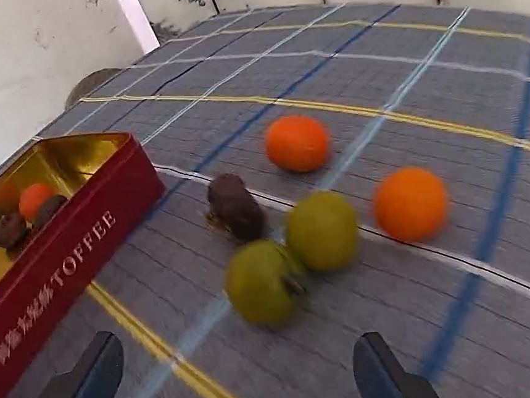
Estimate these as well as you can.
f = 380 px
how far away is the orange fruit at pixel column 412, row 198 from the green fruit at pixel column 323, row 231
Approx. 0.045 m
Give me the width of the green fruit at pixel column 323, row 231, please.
Approx. 0.033 m
